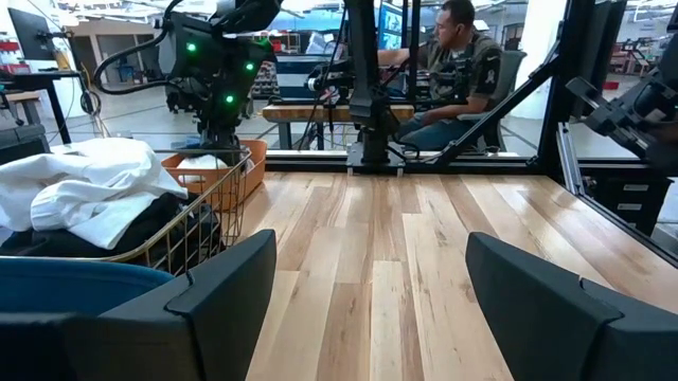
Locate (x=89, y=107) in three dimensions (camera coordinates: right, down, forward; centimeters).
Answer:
(-271.4, -93.4, 365.4)

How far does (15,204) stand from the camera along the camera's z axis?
0.286 meters

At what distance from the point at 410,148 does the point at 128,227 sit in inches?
26.33

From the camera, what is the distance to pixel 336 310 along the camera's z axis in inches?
14.07

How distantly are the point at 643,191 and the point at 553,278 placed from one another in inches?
35.71

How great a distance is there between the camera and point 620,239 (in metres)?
0.470

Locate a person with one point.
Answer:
[487, 73]

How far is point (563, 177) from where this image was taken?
71.0 centimetres

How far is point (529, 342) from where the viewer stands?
77 millimetres

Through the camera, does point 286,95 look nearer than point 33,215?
No

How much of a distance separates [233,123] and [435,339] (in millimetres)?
412

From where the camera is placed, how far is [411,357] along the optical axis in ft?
0.985

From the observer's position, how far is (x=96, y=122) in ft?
12.469

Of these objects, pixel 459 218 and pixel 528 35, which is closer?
pixel 459 218

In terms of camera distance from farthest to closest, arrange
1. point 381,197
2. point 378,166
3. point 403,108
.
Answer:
point 403,108 → point 378,166 → point 381,197

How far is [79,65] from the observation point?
3.615 meters

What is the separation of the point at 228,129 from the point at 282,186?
0.643ft

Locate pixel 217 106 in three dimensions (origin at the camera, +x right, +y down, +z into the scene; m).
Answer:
(-0.181, -0.128, 0.500)
